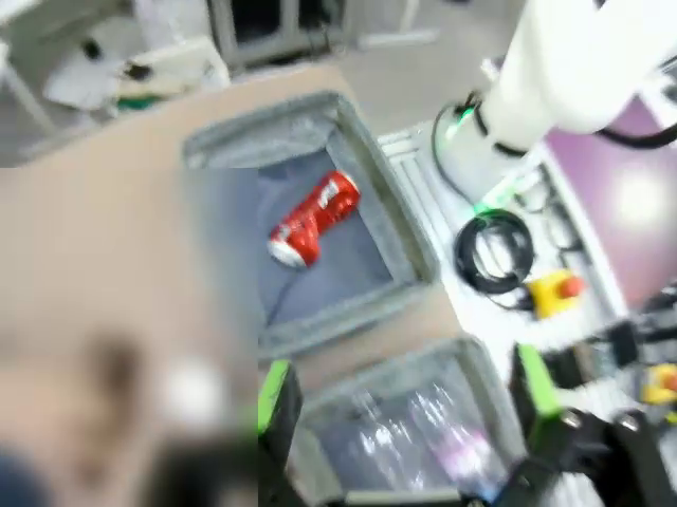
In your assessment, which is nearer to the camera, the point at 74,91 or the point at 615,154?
the point at 615,154

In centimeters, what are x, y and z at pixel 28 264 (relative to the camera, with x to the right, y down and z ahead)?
(-43.5, 0.8, 41.0)

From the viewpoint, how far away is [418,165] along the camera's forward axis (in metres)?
0.673

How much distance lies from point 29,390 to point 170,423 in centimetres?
21.4

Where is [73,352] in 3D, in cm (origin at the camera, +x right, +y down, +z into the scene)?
(-33.4, 11.7, 39.1)

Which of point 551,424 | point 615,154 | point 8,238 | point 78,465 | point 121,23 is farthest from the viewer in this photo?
point 121,23

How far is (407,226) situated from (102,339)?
39.8 cm

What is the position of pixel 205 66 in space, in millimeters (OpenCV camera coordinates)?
(-511, -742, 1281)

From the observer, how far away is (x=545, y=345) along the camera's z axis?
61.6cm

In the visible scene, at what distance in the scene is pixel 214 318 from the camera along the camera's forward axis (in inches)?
17.04

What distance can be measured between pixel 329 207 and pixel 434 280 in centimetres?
14.6

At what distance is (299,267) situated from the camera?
45.2cm

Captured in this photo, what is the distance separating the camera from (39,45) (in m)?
1.420

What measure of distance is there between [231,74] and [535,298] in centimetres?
146.3

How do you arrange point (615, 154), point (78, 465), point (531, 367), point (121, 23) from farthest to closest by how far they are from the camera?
point (121, 23) → point (615, 154) → point (78, 465) → point (531, 367)

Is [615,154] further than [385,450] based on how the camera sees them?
Yes

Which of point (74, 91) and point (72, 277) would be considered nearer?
point (72, 277)

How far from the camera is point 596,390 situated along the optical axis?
1.957 feet

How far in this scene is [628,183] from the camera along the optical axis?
624mm

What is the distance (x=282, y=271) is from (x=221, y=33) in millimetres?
1291

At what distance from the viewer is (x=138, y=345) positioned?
409 mm

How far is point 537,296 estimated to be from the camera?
595 millimetres

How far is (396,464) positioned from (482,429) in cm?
11.1
